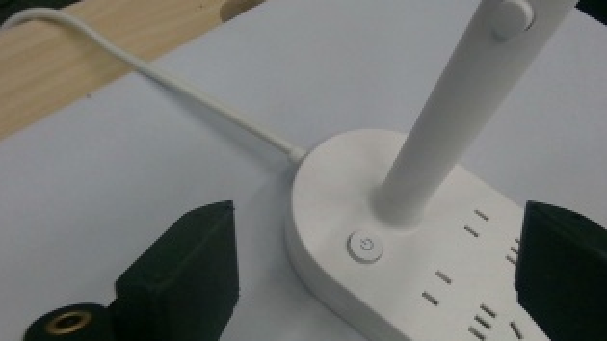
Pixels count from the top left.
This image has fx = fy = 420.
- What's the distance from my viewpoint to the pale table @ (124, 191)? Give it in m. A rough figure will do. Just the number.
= 0.21
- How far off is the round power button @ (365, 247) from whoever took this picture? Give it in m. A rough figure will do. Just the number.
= 0.19
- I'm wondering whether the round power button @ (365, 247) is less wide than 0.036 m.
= yes
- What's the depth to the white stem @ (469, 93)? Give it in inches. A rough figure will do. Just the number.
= 5
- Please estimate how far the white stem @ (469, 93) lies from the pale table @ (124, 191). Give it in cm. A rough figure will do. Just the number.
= 17
